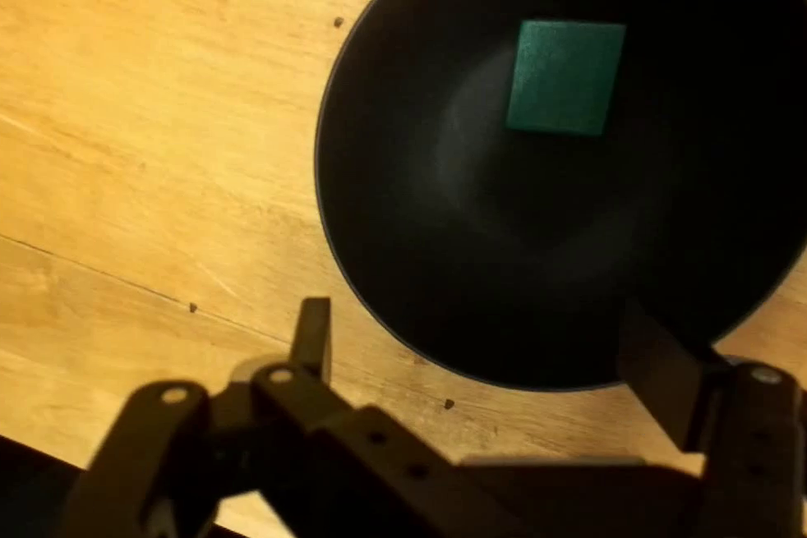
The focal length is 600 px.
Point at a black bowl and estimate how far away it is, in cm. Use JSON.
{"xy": [542, 228], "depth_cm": 27.1}
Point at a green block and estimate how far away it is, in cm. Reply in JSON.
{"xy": [565, 78], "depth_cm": 25.1}
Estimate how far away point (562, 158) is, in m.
0.262
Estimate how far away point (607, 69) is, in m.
0.245
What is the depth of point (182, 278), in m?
0.334
